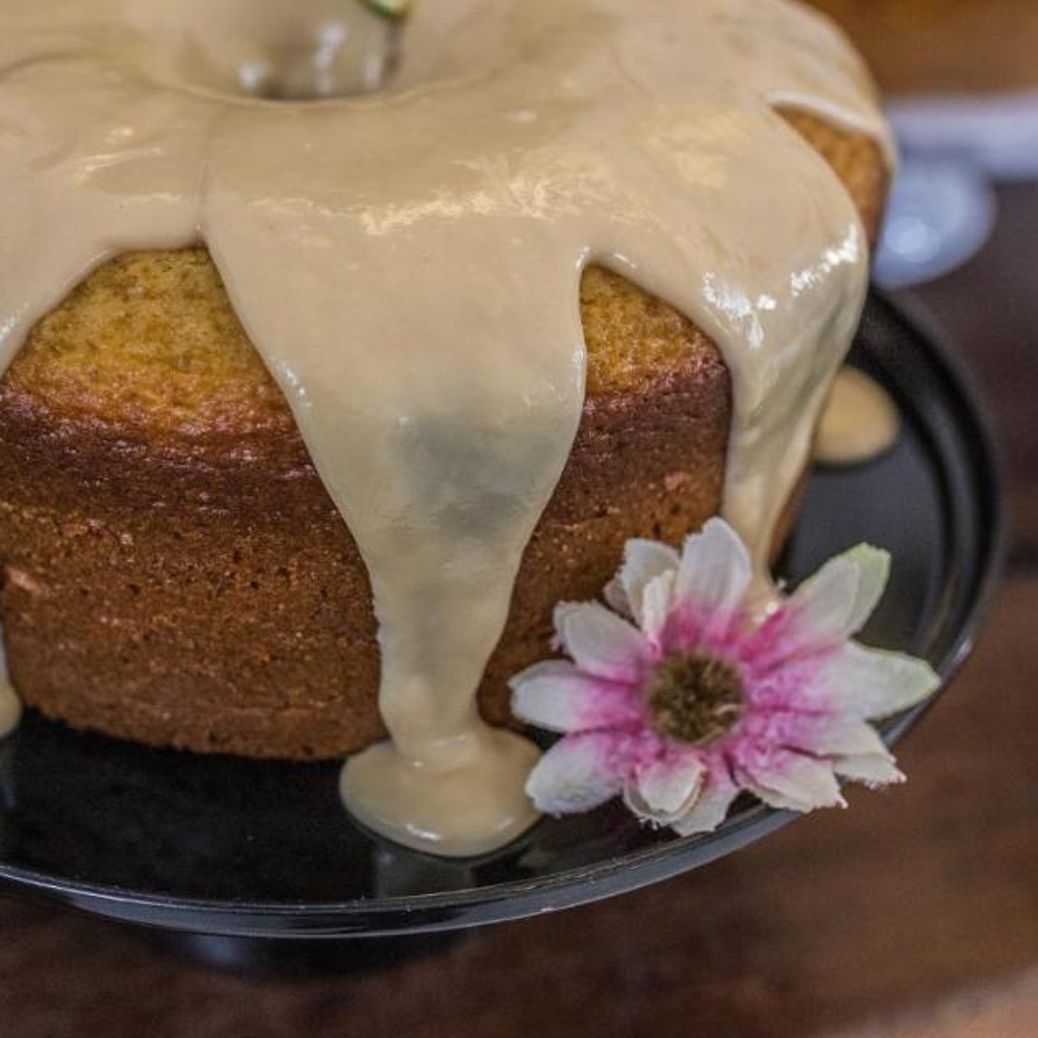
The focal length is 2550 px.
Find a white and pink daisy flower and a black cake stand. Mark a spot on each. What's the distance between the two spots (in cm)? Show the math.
White and pink daisy flower: pixel (716, 686), depth ≈ 49.3 cm
Black cake stand: pixel (133, 801), depth ≈ 52.0 cm
Difference in the image plane ≈ 11.9 cm
Depth difference = 52.0 - 49.3 = 2.7 cm
Total distance = √(difference in the image plane² + depth difference²) = √(11.9² + 2.7²) = 12.2 cm
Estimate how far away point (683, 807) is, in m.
0.478
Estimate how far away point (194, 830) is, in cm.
51.2
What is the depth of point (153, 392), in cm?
48.9
